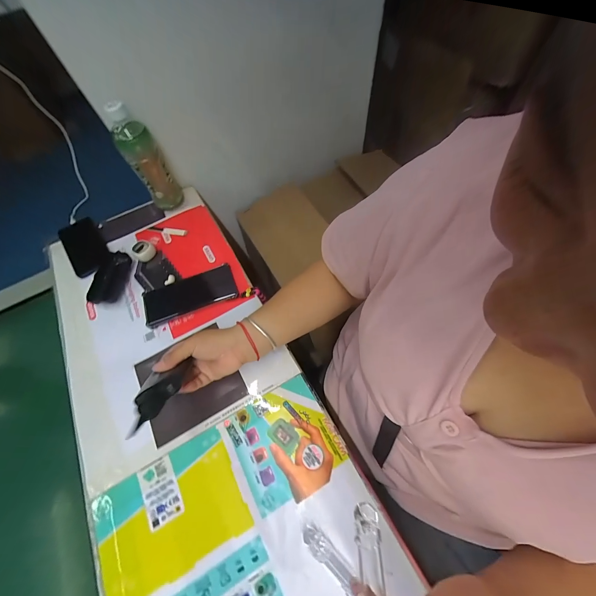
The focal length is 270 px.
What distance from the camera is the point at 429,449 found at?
10.86 inches

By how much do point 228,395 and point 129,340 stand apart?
207 mm

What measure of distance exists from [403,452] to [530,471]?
0.184 meters

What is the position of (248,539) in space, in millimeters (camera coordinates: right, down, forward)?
(-61, 297, 332)

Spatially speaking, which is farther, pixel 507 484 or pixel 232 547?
pixel 232 547

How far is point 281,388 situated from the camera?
41.5 cm

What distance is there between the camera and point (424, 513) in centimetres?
39.8

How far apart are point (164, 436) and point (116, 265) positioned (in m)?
0.337

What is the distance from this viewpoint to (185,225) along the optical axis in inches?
22.65

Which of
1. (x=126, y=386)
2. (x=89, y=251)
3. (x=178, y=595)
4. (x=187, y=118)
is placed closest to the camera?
(x=178, y=595)

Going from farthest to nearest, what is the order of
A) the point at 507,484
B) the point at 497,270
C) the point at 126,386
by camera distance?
the point at 126,386, the point at 507,484, the point at 497,270

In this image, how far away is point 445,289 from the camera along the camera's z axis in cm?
22.6

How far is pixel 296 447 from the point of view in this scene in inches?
14.77

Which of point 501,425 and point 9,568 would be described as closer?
point 501,425

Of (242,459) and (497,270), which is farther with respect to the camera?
(242,459)

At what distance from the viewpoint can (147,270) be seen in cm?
53.5

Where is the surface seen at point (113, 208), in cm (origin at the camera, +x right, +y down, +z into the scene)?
(-69.8, -33.8, 102.5)

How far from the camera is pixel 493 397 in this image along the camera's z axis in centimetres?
23.3

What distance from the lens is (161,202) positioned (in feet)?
1.930

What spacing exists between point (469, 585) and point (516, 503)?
7.4 cm

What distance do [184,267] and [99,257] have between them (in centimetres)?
18.7

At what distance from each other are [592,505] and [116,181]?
124.5cm

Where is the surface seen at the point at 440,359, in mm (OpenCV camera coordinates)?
(127, 55, 241)
